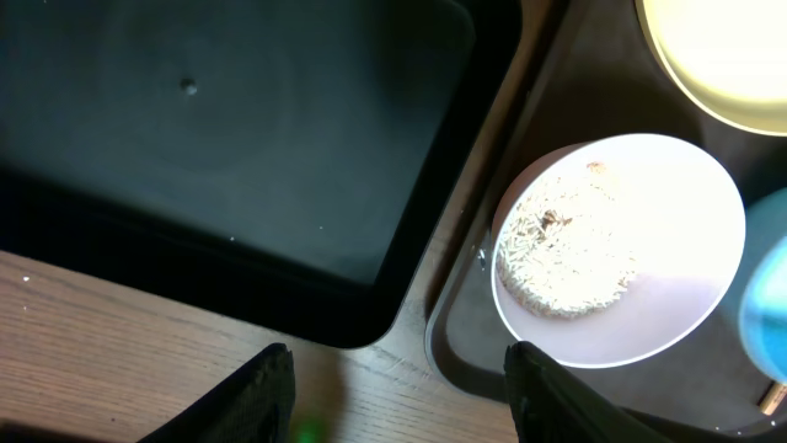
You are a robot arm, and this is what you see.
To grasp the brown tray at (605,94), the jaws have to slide right.
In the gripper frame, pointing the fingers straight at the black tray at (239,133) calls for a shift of 8.1 cm left and 2.3 cm up.
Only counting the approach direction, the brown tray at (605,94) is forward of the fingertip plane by 14.5 cm.
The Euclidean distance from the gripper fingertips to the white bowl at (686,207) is 19.3 cm.
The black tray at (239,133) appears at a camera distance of 20.7 cm.
